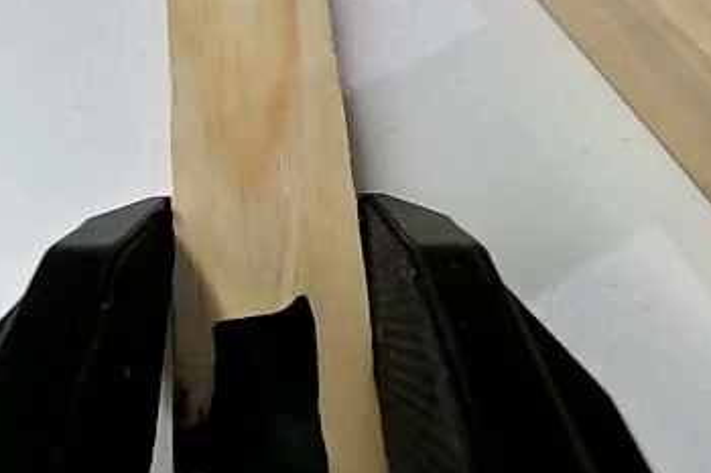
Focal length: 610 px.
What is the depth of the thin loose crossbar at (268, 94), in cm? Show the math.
True span ~ 2.8 cm
Edges: (171, 101), (342, 90)
Span in the image = sqrt((342 - 171)**2 + (101 - 90)**2) = 171 px
Distance = focal length * true span / span in the image = 610 * 2.8 / 171 = 10.0 cm
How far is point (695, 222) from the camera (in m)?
0.108
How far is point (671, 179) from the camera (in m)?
0.110
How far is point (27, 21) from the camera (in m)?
0.120
